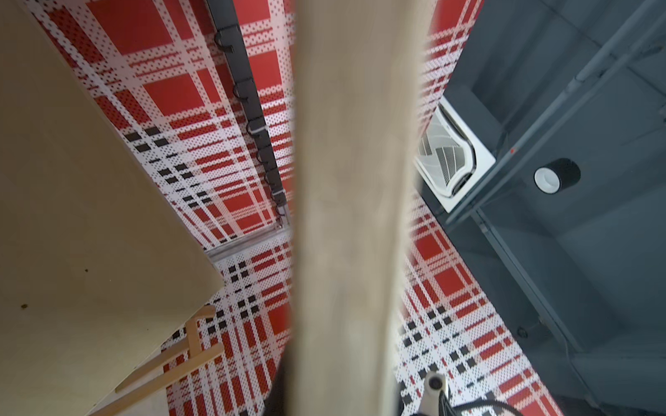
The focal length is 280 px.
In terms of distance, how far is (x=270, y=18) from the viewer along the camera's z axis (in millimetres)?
390

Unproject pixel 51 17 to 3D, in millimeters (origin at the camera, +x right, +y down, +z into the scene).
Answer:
(-326, -206, 295)

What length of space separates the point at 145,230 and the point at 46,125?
11.8cm

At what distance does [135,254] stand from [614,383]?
3.06 m

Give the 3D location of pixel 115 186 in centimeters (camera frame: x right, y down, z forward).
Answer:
(-19.2, -1.8, 23.4)

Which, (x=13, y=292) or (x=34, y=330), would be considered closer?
(x=13, y=292)

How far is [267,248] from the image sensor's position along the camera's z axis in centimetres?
93.7

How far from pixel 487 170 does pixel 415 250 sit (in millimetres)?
1764

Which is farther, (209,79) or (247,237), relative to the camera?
(247,237)

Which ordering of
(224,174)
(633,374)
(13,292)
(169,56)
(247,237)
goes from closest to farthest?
(13,292), (169,56), (224,174), (247,237), (633,374)

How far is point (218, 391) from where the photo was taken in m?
0.77

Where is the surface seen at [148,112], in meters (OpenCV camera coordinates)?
(-0.307, -0.149, 0.441)

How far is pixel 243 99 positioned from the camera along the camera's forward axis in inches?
17.28

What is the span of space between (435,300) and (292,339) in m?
0.90

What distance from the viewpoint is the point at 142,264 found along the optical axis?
0.938 feet

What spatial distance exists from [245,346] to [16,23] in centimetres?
82.2

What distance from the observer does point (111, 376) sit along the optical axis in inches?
12.52

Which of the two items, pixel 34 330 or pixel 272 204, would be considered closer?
pixel 34 330

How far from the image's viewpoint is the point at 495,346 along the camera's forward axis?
0.82m

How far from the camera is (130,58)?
36.3 cm

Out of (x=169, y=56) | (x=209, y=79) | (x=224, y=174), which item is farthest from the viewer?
(x=224, y=174)

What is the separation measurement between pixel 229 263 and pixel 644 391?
8.863 feet

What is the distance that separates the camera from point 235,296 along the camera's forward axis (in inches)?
34.41
